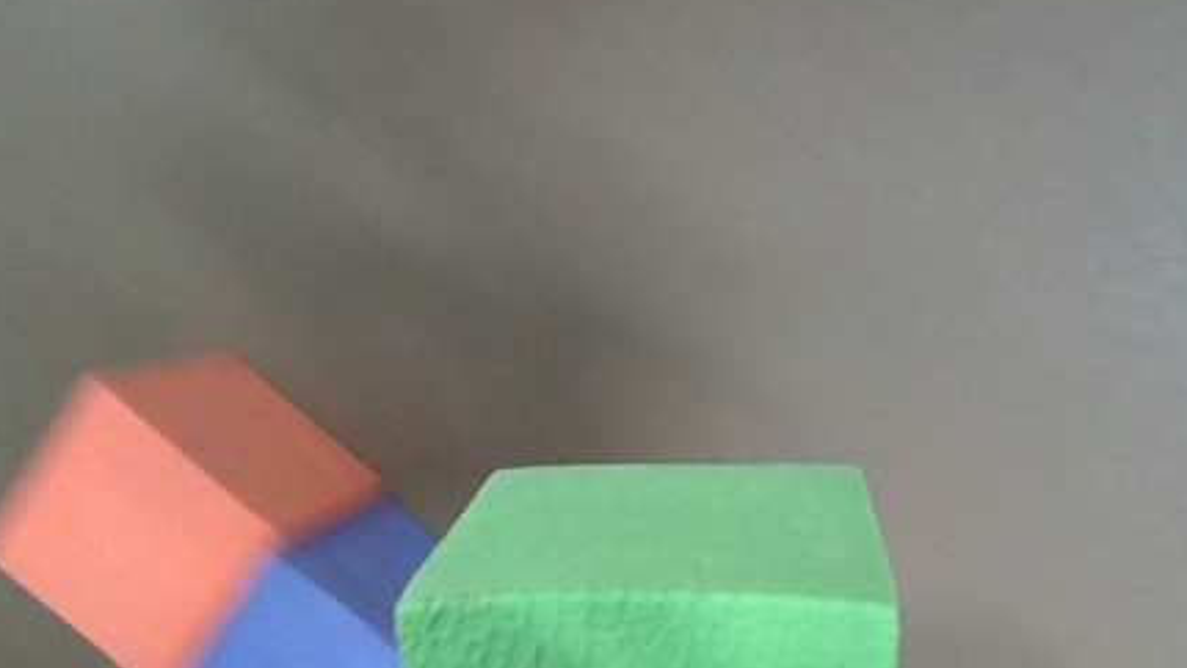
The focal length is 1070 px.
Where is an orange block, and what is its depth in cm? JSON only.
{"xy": [178, 467], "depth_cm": 26.5}
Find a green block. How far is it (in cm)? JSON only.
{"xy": [652, 650], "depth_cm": 12.4}
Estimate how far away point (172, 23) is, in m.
0.32
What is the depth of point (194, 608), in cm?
26.8
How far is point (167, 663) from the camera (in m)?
0.27
